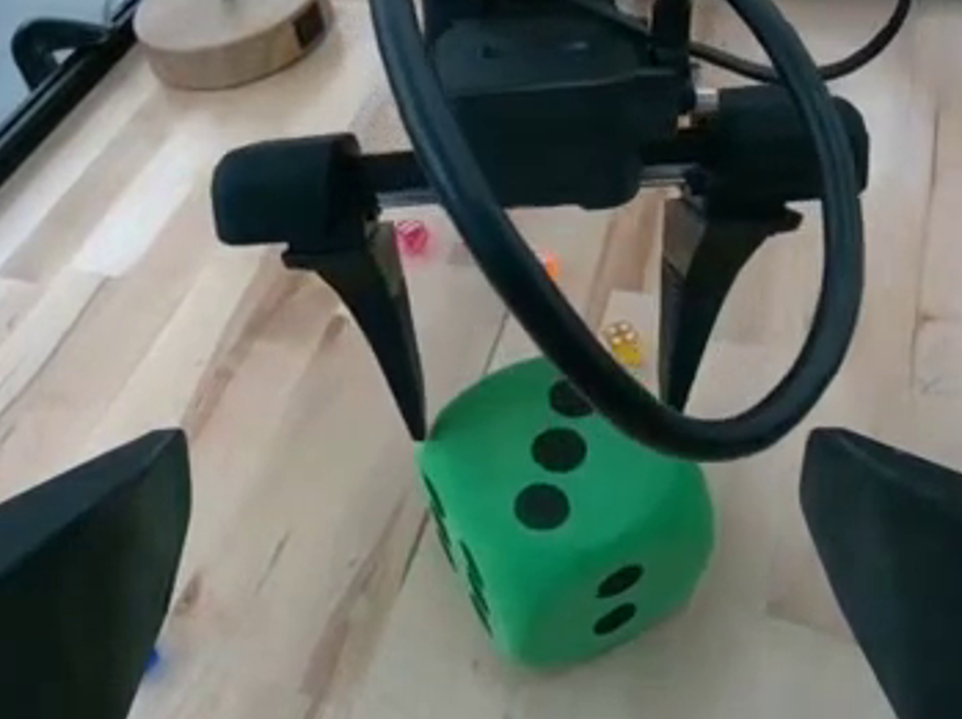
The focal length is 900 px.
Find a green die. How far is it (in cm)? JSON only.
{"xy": [569, 513], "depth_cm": 27.1}
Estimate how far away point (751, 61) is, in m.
0.526
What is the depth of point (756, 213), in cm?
25.3
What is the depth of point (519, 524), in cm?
27.2
